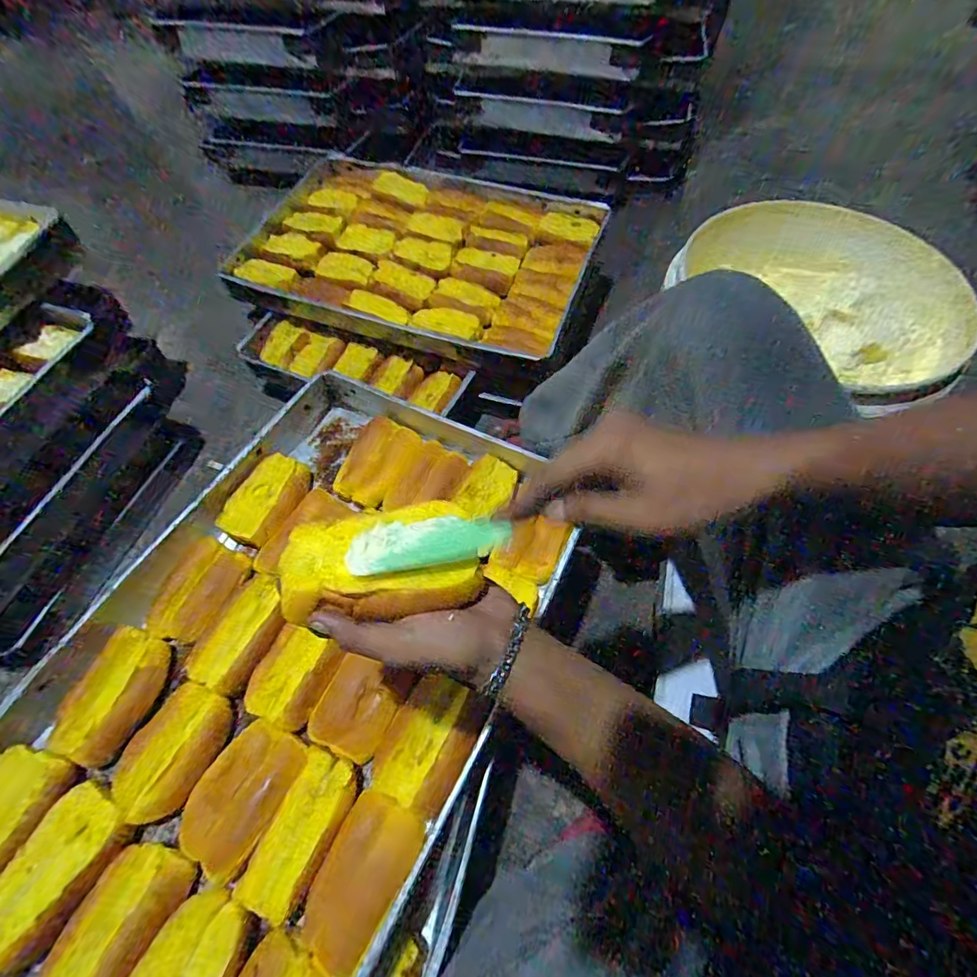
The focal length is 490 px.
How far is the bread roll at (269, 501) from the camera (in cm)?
59.9
